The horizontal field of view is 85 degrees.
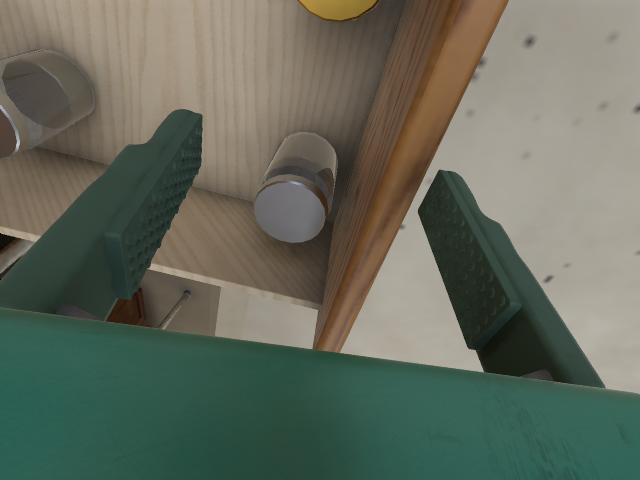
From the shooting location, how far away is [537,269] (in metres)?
0.82

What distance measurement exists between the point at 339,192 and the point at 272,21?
0.15 metres

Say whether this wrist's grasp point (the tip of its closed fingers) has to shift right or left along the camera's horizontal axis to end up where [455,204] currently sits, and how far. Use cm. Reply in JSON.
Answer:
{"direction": "right", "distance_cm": 4.8}

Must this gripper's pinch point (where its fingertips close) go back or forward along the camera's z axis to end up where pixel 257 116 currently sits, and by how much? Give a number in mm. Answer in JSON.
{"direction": "forward", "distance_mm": 153}

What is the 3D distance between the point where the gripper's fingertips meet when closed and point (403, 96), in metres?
0.05

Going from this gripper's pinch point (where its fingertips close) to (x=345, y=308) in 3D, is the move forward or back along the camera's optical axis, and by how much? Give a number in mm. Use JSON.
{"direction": "forward", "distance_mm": 70}

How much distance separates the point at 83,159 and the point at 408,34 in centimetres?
31.9

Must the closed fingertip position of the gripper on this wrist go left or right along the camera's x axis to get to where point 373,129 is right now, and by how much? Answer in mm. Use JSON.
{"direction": "right", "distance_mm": 35}

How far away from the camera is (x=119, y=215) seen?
0.258 ft

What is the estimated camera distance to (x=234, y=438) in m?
0.04

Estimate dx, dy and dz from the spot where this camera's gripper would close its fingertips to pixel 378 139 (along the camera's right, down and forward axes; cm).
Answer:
(3.3, -2.7, 5.7)

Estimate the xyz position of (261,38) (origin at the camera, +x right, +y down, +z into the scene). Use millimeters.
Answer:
(-43, -149, 258)

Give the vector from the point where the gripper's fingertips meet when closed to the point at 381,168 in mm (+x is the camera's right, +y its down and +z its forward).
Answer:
(29, -4, 24)

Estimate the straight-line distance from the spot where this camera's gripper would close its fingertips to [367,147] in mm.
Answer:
108

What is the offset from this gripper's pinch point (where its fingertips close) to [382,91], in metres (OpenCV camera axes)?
(0.042, -0.069, 0.093)

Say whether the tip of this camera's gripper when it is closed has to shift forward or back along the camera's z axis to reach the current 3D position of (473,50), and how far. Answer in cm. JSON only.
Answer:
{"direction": "back", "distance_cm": 2.2}

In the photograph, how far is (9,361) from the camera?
3.9 centimetres

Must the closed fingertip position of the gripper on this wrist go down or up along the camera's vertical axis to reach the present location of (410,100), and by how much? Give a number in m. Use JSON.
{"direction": "up", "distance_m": 0.026}

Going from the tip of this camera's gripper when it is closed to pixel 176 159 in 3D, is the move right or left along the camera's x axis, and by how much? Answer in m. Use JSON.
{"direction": "left", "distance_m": 0.043}
